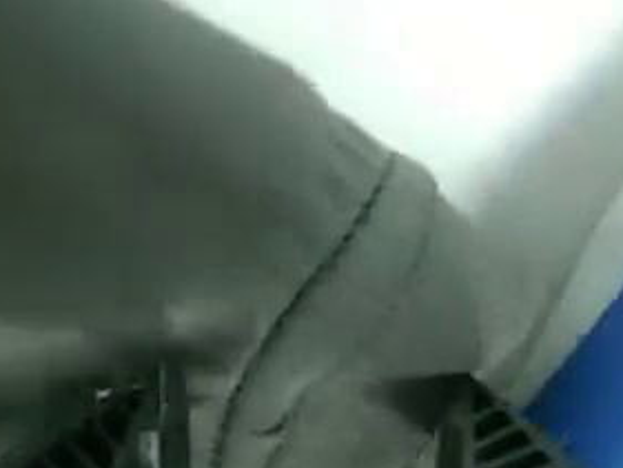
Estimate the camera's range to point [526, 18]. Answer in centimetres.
13.6 cm
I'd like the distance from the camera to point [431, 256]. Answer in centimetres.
14.0 cm
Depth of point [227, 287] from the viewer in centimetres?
13.8 cm
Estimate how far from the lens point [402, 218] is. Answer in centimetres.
13.8 cm
